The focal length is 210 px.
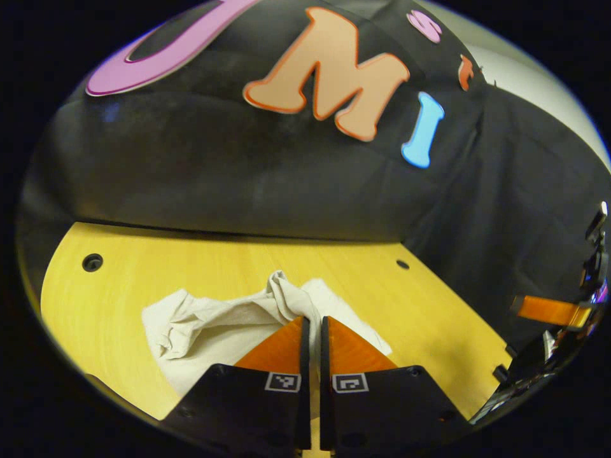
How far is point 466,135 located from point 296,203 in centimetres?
75.5

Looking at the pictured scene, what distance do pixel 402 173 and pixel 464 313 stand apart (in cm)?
55.7

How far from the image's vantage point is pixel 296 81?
0.240 metres

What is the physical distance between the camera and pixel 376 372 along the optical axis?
0.065m

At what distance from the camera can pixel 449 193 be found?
0.714m

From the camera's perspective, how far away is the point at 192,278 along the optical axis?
0.310 m

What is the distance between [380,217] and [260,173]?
0.400 meters

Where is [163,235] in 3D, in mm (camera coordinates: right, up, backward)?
(-316, -13, -374)

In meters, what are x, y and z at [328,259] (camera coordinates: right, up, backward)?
(0.058, -0.092, -0.522)

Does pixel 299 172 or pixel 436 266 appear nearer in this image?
pixel 299 172

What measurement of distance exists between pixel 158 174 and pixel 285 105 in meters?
0.241

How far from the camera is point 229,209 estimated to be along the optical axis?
371mm

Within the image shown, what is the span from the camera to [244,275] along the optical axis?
0.368m

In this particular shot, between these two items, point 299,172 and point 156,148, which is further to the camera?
point 299,172

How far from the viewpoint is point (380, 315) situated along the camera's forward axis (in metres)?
0.384

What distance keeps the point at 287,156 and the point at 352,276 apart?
35.3cm

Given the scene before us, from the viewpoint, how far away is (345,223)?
1.757 feet

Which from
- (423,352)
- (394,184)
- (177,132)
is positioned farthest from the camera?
(394,184)

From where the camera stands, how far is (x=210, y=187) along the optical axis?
1.063 ft

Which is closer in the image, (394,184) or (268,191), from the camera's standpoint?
(268,191)

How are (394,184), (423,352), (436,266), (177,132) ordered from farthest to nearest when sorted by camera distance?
(436,266) → (394,184) → (423,352) → (177,132)

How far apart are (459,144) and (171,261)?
974mm

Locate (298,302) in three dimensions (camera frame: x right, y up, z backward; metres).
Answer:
(-0.006, -0.064, -0.147)
